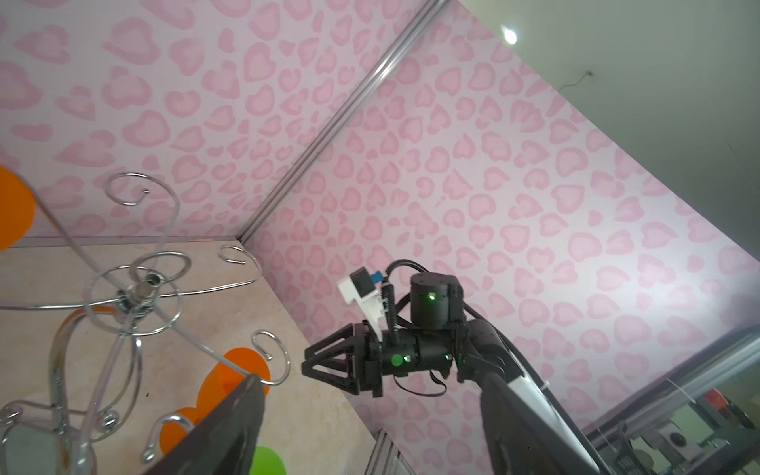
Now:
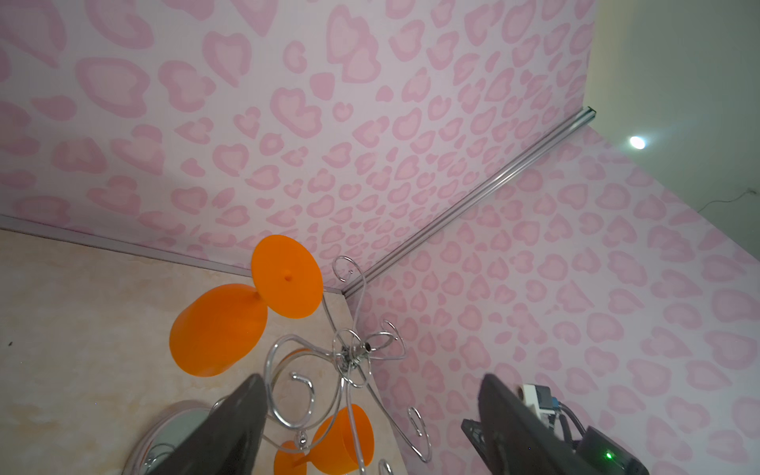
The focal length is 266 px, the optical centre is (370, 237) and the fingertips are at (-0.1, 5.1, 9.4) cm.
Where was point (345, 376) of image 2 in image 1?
[130, 326]
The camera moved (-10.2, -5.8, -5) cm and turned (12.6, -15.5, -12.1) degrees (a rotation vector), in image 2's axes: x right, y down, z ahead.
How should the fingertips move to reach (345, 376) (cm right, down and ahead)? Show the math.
In image 1: (130, 326)
Lens distortion: small
With the camera's turn undone = (130, 326) rotated by (-12.6, 15.5, 12.1) degrees = (209, 331)
Disparity in x = 209 - 345 = -136 px
Pixels from centre = 209 - 370 = -161 px
Depth = (focal length * move right - pixels from centre * move ahead) / disparity = (266 * (-10.2) - (-161) * (-5)) / (-136) = (-2713.2 - 805) / (-136) = -3518.2 / (-136) = 25.9 cm
Right of the camera ~ -2.3 cm
Down from the camera ~ 12.6 cm
From the fingertips = (right, down, depth) - fingertips = (-2.3, 12.6, 25.9) - (-0.1, 5.1, 9.4) = (-2.2, 7.5, 16.5) cm
Between the fingers? no
